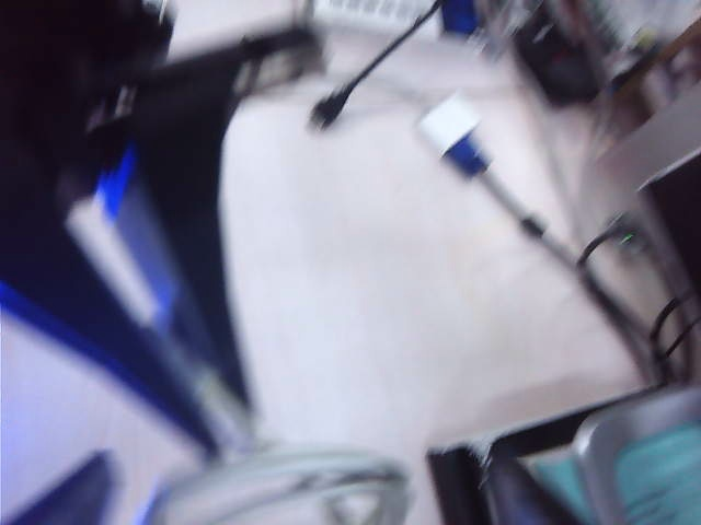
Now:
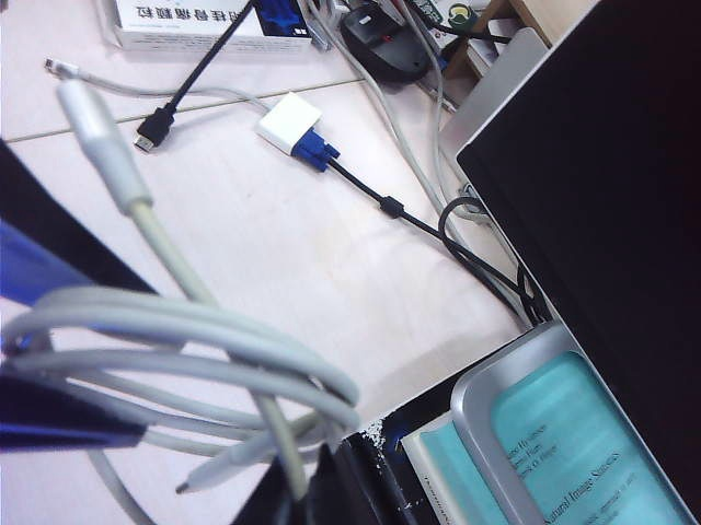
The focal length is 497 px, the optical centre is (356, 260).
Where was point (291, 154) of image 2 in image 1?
[443, 158]
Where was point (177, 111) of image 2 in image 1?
[351, 97]
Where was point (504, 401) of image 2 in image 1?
[629, 453]
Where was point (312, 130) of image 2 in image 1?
[467, 138]
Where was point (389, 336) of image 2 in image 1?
[506, 356]
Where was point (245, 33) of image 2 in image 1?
[423, 33]
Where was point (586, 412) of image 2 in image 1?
out of view
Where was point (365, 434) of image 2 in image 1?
[474, 447]
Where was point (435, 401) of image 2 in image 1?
[549, 434]
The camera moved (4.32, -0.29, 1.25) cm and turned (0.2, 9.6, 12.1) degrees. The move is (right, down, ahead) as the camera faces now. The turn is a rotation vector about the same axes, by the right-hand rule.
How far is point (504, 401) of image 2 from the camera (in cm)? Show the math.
Same point in image 1: (629, 453)
Lens distortion: small
Without the rotation = (629, 453) rotated by (-0.2, -9.6, -12.1) degrees = (560, 391)
Parallax in x = 560 − 504 = 56 px
Pixels from centre = 560 − 356 = 204 px
Depth = (focal length × move right − pixels from centre × move ahead) / parallax = (497 × 4.32 − 204 × 1.25) / 56 = (2147.04 − 255) / 56 = 1892.04 / 56 = 33.8 cm
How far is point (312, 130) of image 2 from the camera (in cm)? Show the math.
Same point in image 1: (467, 138)
Lens distortion: small
Without the rotation = (467, 138) rotated by (-0.2, -9.6, -12.1) degrees = (355, 131)
Parallax in x = 355 − 312 = 43 px
Pixels from centre = 355 − 356 = -1 px
Depth = (focal length × move right − pixels from centre × move ahead) / parallax = (497 × 4.32 − (-1) × 1.25) / 43 = (2147.04 − (-1.25)) / 43 = 2148.29 / 43 = 50.0 cm
